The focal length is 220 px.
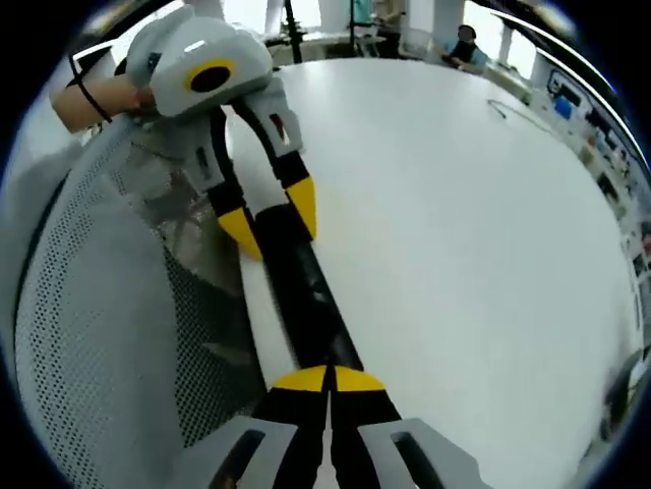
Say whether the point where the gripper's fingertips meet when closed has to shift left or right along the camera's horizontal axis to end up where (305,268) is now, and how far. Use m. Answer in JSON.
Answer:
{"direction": "left", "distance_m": 0.026}

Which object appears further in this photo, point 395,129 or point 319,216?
point 395,129

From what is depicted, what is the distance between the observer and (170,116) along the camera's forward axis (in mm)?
89

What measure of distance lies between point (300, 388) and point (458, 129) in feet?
1.264

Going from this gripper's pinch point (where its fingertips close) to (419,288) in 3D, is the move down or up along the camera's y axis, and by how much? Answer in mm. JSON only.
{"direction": "up", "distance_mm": 35}

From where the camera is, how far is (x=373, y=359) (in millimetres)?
133

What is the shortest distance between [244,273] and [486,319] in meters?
0.202

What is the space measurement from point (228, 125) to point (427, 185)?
12.82 inches

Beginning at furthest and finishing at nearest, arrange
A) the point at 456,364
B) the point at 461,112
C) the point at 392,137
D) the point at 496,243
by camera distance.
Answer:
the point at 461,112, the point at 392,137, the point at 496,243, the point at 456,364

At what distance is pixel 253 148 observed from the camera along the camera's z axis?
0.241 m

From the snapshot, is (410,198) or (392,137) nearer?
(410,198)

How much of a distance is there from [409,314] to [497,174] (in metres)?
0.240

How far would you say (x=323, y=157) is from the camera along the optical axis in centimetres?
22.1

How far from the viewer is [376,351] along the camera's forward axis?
13.5 cm

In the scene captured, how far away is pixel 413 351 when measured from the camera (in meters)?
0.133

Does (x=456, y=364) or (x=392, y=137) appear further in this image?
(x=392, y=137)

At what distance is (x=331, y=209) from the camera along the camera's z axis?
0.188 metres

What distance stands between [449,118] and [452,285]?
31.1 centimetres

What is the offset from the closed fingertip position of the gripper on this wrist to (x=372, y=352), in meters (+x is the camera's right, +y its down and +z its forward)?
(0.020, 0.006, 0.007)

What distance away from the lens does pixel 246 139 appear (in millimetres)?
255

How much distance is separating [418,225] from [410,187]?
46 mm

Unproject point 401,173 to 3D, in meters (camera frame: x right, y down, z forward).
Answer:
(0.079, -0.093, 0.204)

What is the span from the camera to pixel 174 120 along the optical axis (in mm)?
96

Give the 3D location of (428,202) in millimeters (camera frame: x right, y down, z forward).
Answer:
(99, -58, 186)

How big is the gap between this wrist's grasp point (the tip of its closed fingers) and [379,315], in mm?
37

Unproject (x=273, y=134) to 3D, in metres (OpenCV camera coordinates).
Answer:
(-0.037, -0.087, 0.126)

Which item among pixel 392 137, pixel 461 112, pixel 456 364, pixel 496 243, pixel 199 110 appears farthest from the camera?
pixel 461 112
